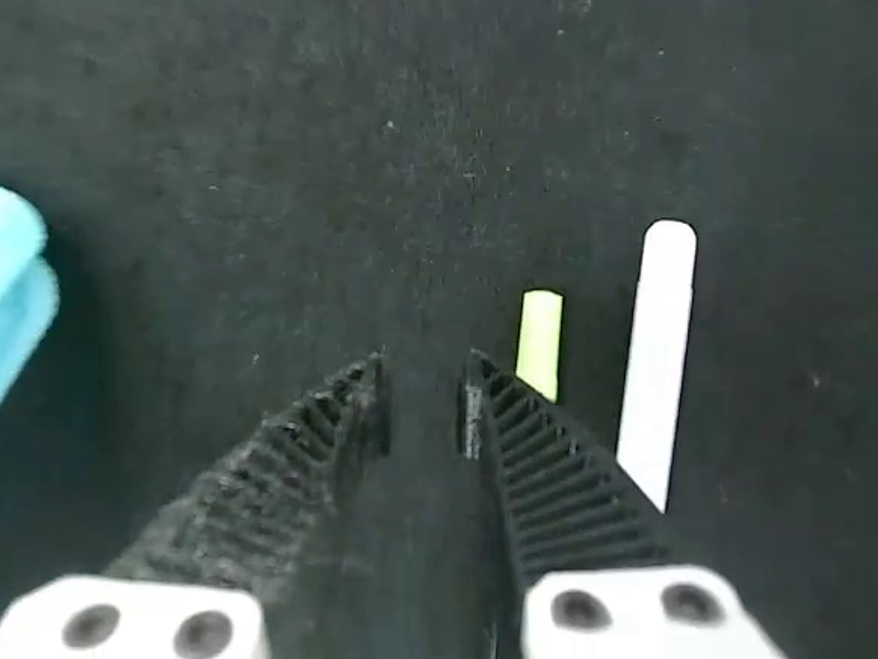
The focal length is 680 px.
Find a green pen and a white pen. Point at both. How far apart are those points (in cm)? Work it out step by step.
Green pen: pixel (540, 339), depth ≈ 17.0 cm
White pen: pixel (658, 345), depth ≈ 17.1 cm
Difference across the image ≈ 2.9 cm
Depth difference = 17.1 - 17.0 = 0.1 cm
Total distance = √(difference across the image² + depth difference²) = √(2.9² + 0.1²) = 2.9 cm
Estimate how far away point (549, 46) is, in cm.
17.7
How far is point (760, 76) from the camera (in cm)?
17.9
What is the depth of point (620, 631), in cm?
7.3
